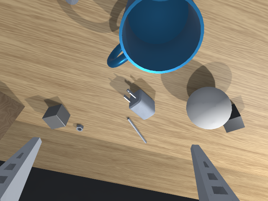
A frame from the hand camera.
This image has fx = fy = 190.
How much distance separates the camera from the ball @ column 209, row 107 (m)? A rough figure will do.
0.27
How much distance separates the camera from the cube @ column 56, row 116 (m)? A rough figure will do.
0.34
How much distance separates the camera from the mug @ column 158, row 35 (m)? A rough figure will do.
0.26
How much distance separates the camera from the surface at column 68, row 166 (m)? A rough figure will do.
0.50
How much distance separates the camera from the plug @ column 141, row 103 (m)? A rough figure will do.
0.30
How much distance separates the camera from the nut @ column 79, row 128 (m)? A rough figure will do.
0.40
